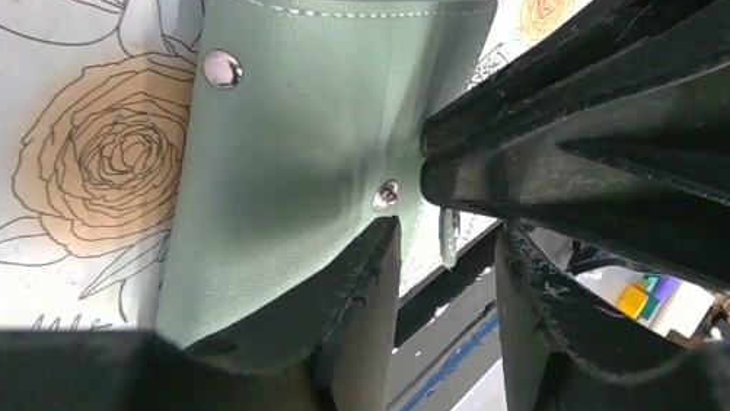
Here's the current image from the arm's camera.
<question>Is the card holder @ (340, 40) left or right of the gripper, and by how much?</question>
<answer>Left: 1.8 cm</answer>
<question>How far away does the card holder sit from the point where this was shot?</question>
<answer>11.4 cm</answer>
